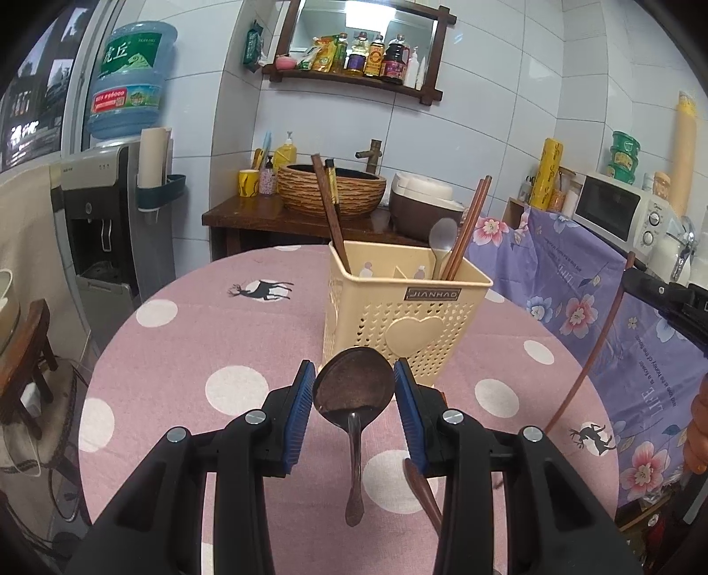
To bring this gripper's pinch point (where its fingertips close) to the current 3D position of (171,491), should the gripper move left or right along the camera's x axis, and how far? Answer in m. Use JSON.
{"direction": "left", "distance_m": 0.044}

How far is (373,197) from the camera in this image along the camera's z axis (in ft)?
2.73

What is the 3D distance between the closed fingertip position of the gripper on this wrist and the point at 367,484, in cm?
14.6

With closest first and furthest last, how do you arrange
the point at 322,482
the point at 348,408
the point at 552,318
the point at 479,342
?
the point at 348,408, the point at 322,482, the point at 479,342, the point at 552,318

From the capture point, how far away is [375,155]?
1011 millimetres

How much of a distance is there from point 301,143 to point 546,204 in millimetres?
1146

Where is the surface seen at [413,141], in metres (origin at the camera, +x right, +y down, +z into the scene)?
(0.258, -0.690, 1.050)

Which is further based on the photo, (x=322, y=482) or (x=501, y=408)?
(x=501, y=408)

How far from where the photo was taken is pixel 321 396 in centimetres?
11.0

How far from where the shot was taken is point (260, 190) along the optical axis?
3.285 ft

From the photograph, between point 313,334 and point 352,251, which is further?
point 313,334

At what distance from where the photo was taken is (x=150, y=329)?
29.3 cm

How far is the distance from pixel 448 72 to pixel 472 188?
59.3 centimetres

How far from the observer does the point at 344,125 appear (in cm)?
100.5

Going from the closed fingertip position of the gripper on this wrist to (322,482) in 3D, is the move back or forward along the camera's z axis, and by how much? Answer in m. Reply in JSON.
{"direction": "forward", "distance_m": 0.061}

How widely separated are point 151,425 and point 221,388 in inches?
3.58

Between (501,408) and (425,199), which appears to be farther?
(425,199)

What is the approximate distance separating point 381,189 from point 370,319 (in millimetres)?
745

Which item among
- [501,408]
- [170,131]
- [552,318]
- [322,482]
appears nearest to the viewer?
[322,482]

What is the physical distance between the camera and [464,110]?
3.148 ft

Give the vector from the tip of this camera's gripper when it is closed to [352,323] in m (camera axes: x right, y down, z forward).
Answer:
(-0.002, -0.014, 0.077)

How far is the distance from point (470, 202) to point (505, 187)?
0.743ft

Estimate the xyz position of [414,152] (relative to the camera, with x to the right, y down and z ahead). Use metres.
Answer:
(0.267, -0.646, 1.078)

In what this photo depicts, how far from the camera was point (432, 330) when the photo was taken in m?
0.23

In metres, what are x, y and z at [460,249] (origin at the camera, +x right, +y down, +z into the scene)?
(0.110, -0.049, 0.265)

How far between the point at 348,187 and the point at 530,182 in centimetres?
98.6

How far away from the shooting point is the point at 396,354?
0.24 metres
